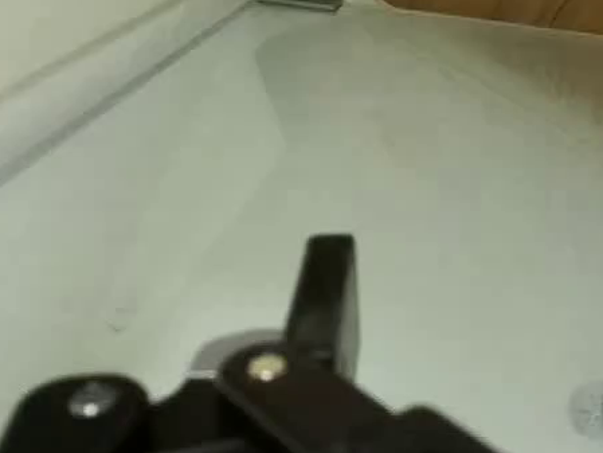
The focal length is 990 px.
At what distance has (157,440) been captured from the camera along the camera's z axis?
117 millimetres

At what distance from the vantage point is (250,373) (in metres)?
0.117

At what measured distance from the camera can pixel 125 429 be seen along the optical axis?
110 mm

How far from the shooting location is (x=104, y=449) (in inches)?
4.17

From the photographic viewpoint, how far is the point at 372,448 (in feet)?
0.315

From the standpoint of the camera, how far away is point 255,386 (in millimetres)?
115

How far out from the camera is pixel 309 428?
4.16 inches
